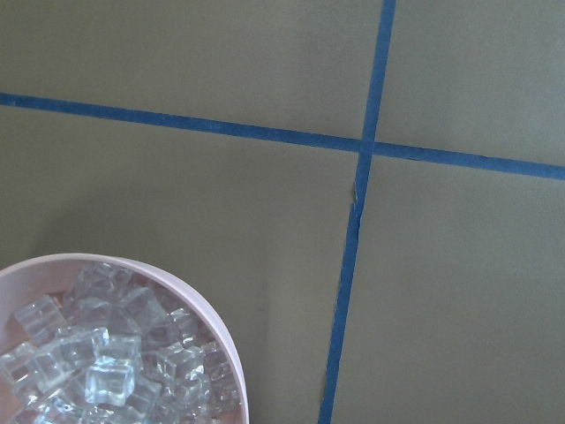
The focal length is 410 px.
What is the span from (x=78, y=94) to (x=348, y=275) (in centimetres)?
26.2

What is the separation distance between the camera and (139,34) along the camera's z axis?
0.326 m

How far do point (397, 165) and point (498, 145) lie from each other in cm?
7.7

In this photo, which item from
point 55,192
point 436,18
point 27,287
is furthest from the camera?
point 55,192

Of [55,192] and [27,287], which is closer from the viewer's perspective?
[27,287]

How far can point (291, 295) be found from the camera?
0.325 m

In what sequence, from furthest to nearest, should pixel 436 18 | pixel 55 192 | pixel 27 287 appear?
pixel 55 192
pixel 436 18
pixel 27 287

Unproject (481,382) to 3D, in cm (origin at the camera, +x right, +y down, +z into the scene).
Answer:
(15.5, 13.5, 31.9)

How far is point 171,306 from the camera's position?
0.273 m

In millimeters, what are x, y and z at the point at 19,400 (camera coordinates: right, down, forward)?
(-184, 132, 282)

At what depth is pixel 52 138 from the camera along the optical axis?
334 millimetres

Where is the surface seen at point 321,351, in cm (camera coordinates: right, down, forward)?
(3.0, 11.2, 32.6)

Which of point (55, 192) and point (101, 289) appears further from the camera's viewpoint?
point (55, 192)

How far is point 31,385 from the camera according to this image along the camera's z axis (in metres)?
0.280

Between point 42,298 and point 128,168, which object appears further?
point 128,168

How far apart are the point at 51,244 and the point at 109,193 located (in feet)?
0.214

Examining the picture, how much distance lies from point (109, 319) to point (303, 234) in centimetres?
15.2

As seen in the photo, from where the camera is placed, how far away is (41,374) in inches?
10.76

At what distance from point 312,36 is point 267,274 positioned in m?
0.190

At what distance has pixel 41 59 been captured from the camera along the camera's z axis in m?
0.332

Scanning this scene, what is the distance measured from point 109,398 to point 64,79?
247 millimetres

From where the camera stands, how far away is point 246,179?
0.325m

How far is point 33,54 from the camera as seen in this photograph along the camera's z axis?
0.332 m
